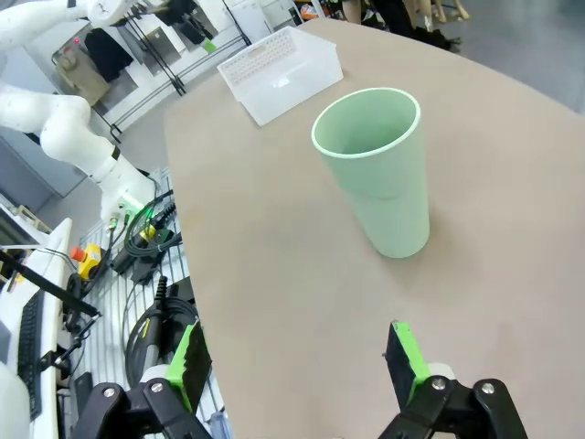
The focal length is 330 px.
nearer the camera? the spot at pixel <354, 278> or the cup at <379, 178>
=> Looks like the cup at <379, 178>.
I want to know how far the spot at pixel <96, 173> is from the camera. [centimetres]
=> Roughly 76.4 cm from the viewpoint.
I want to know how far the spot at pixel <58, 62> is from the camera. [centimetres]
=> 271.8 cm, roughly.
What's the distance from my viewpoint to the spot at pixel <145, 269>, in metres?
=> Roughly 0.729 m.
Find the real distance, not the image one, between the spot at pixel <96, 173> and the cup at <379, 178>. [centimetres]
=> They're about 79.8 cm apart.
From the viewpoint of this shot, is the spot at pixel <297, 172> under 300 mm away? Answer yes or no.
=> no
